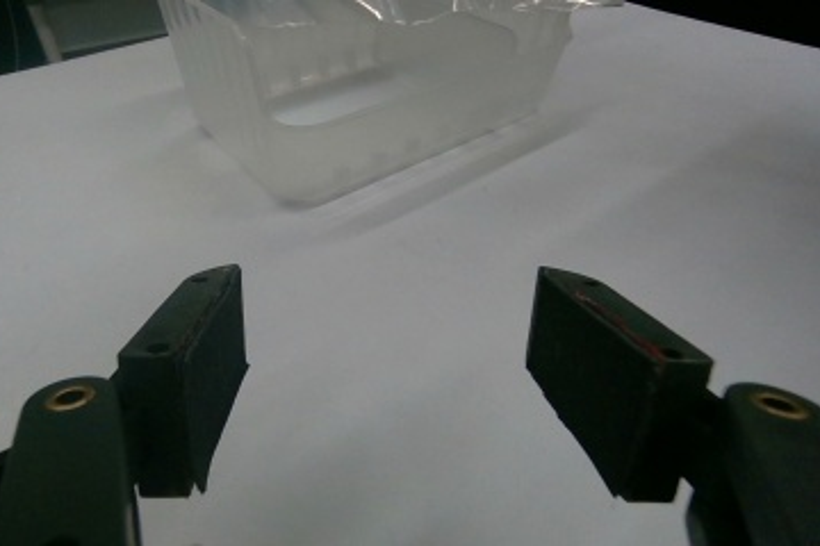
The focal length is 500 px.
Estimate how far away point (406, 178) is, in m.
0.29
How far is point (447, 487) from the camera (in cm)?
16.3
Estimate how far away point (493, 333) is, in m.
0.21
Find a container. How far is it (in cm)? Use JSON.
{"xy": [340, 87], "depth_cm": 36.6}
